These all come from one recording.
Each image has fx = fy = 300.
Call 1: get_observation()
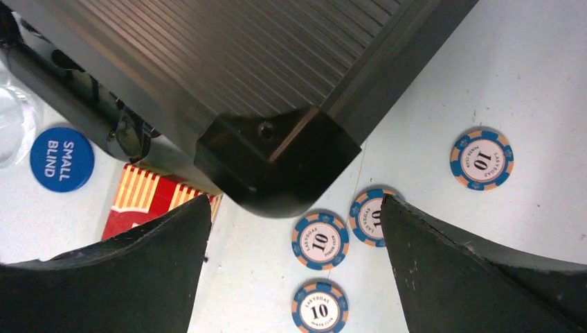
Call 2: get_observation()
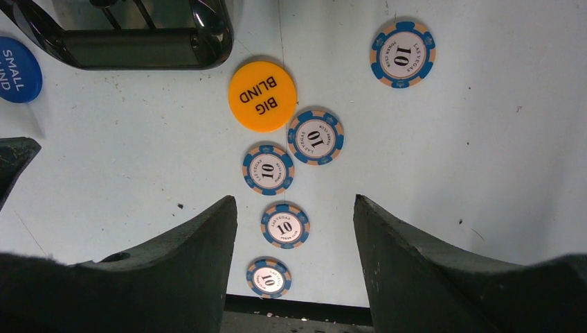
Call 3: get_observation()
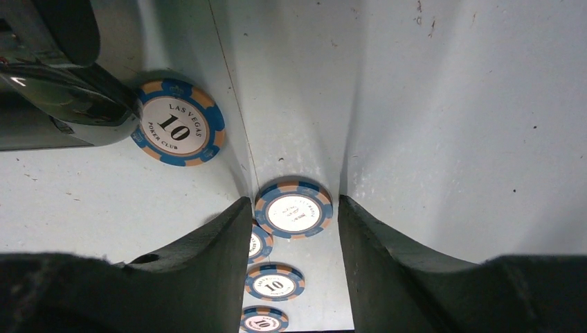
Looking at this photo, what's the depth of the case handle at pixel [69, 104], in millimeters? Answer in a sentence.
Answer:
Seen from the camera, the case handle at pixel [69, 104] lies at a depth of 81 millimeters.
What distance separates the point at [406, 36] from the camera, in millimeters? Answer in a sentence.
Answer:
Looking through the camera, the point at [406, 36] is about 101 millimeters away.
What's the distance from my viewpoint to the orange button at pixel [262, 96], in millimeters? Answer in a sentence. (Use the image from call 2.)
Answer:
The orange button at pixel [262, 96] appears at a camera distance of 207 millimeters.
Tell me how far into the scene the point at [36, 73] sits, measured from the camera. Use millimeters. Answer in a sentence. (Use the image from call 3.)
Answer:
The image puts the point at [36, 73] at a depth of 68 millimeters.
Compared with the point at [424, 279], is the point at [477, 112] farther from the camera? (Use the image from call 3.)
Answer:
yes
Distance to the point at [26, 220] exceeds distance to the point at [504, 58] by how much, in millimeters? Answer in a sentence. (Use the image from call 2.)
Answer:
Along the optical axis, the point at [26, 220] lies beyond the point at [504, 58] by 99 millimeters.
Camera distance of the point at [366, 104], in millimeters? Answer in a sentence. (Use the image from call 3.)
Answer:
Looking through the camera, the point at [366, 104] is about 117 millimeters away.
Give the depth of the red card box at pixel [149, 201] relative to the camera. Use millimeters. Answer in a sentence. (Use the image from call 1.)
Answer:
The z-distance from the camera to the red card box at pixel [149, 201] is 196 millimeters.
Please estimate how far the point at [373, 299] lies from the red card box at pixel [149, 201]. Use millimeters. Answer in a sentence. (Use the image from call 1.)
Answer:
As the crow flies, the point at [373, 299] to the red card box at pixel [149, 201] is 167 millimeters.
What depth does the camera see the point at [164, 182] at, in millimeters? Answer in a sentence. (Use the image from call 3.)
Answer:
The point at [164, 182] has a depth from the camera of 143 millimeters.
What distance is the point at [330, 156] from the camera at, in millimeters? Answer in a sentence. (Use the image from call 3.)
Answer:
The image puts the point at [330, 156] at a depth of 132 millimeters.
